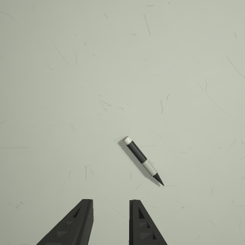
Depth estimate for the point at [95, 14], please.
11.7in
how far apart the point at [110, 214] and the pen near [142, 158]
4.0in
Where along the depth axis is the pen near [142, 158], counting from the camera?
12.6in
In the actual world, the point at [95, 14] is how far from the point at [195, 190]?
10.7in
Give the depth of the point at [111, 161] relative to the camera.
13.1in
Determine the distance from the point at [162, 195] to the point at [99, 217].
3.9in
